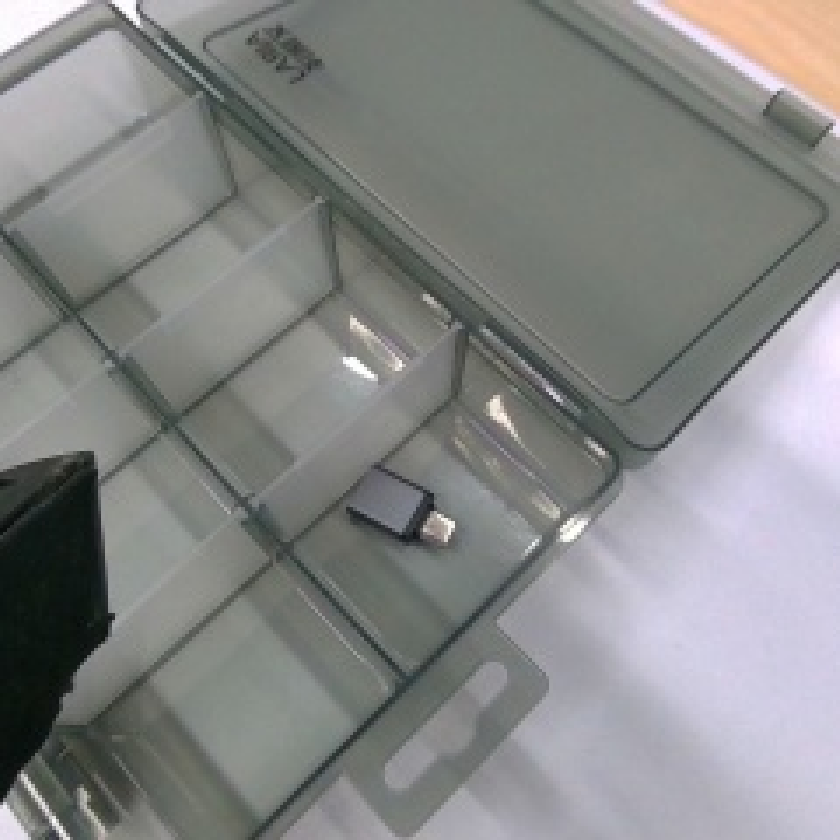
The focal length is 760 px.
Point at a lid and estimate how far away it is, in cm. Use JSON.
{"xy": [631, 201], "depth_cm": 23.0}
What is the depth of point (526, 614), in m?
0.19
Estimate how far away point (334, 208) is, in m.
0.19
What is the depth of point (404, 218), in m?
0.23
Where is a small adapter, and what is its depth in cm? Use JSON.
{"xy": [390, 502], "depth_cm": 19.3}
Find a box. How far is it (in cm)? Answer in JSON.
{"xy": [271, 246], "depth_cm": 18.4}
